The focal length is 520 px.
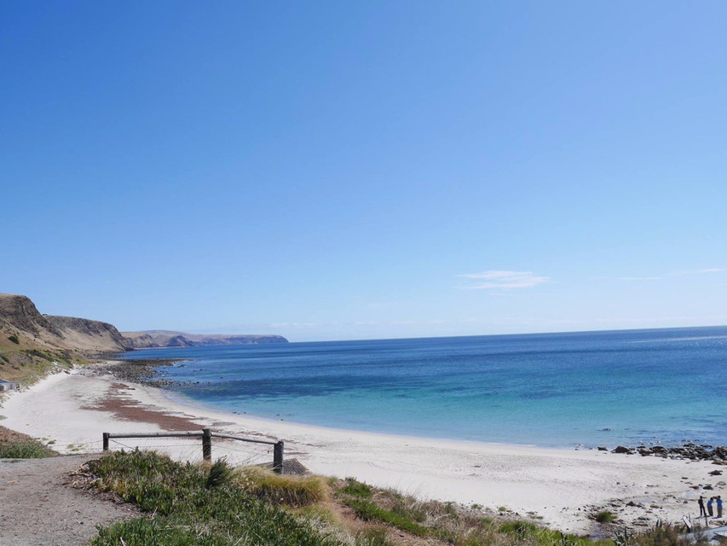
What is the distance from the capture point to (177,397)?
52.5 m

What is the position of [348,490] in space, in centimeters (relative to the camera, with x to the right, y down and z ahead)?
(-35, 503, 1196)

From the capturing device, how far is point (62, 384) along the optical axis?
5261cm

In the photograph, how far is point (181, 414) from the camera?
3886 cm

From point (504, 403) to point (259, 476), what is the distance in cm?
3827

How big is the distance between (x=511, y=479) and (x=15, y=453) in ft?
56.8

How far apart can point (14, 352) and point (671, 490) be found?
64273mm

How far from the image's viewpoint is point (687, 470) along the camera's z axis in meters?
22.8

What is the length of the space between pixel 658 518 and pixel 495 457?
9394 mm

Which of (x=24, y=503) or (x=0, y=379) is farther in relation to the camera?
(x=0, y=379)

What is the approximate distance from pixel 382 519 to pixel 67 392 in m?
45.8

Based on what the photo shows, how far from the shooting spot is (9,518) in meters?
6.65

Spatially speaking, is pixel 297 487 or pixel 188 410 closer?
pixel 297 487

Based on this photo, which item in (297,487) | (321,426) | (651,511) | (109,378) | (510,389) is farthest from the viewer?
(109,378)

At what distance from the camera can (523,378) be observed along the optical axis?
66.2m

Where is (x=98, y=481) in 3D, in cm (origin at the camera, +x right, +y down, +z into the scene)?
(-409, 323, 803)

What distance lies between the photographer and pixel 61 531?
6115 millimetres

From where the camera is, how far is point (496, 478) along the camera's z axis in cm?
2148

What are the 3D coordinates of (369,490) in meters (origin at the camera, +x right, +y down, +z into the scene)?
(0.14, 5.27, 12.59)

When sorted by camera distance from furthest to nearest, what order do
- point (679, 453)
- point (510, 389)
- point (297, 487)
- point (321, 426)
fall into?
point (510, 389)
point (321, 426)
point (679, 453)
point (297, 487)

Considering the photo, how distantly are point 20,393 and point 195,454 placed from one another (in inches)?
1088

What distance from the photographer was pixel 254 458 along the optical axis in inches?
782

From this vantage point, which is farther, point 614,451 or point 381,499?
point 614,451
